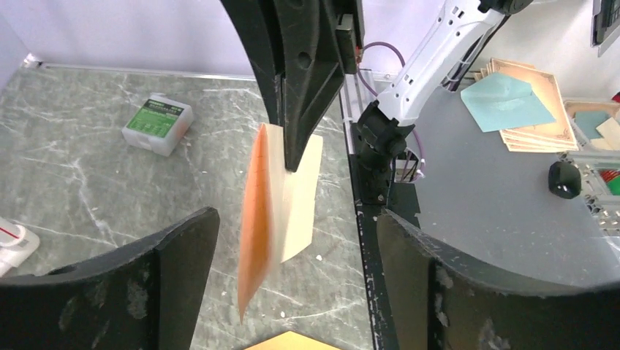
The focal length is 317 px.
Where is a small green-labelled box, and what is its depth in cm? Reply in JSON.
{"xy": [157, 125], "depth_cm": 58.3}
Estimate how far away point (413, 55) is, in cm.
46.4
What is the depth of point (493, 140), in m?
0.73
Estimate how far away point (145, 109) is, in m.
0.60
